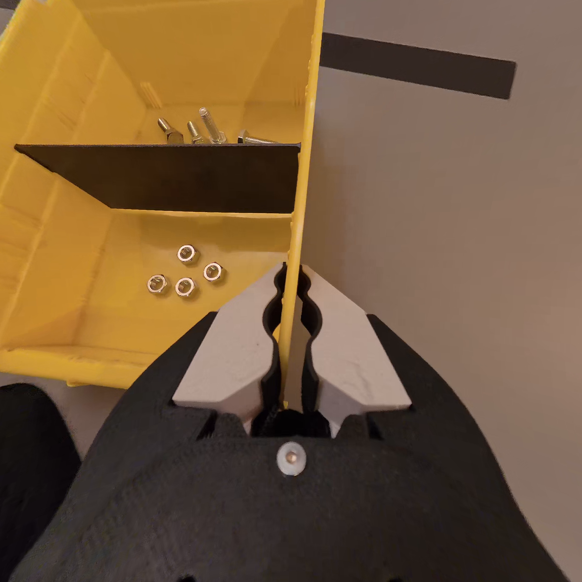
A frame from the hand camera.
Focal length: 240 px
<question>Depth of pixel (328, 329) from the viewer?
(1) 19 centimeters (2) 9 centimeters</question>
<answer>2</answer>
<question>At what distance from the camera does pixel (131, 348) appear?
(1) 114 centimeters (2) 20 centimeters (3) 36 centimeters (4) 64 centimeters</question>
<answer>2</answer>
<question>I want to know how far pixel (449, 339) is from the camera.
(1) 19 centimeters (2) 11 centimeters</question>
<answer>1</answer>
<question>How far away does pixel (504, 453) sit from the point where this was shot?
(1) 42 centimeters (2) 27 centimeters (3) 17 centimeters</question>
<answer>3</answer>
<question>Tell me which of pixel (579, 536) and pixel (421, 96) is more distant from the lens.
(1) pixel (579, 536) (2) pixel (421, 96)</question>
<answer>2</answer>
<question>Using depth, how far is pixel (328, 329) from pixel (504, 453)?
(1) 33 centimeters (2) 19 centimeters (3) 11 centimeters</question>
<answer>2</answer>
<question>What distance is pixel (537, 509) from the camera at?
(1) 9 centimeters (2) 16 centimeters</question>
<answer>2</answer>
